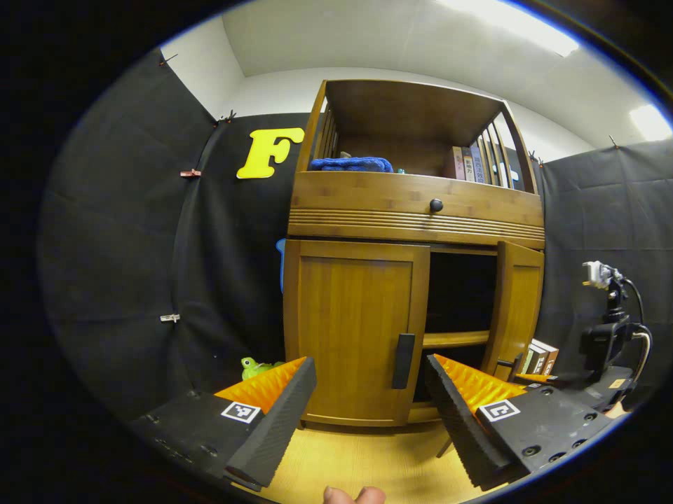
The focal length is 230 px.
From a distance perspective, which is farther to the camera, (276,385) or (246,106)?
(246,106)

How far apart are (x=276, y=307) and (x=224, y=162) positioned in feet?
2.64

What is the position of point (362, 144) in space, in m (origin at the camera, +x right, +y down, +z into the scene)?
(0.094, -0.521, 0.852)

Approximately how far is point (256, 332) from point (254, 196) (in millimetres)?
667

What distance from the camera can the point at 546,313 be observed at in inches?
28.05

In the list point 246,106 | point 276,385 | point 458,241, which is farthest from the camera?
point 246,106

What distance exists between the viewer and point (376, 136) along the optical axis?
837mm

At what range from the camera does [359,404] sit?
40.2cm

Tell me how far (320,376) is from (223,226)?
0.79 metres

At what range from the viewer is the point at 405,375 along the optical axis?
35.3 centimetres

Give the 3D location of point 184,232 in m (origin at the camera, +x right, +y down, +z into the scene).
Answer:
(-0.703, -0.106, 0.857)

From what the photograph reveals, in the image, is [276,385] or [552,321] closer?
[276,385]

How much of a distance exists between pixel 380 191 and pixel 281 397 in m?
0.41

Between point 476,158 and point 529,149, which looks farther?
point 529,149

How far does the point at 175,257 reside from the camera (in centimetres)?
82.4

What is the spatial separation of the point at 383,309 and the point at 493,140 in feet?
2.44

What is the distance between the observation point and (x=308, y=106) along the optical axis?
0.99 m

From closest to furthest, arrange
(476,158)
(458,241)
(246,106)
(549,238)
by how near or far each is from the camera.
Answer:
(458,241) → (476,158) → (549,238) → (246,106)

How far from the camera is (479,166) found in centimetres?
60.0

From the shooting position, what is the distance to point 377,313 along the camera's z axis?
405 millimetres

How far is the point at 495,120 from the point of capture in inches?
20.20

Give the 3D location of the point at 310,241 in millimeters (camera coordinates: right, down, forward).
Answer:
(-49, -23, 425)

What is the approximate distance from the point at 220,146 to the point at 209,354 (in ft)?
3.83
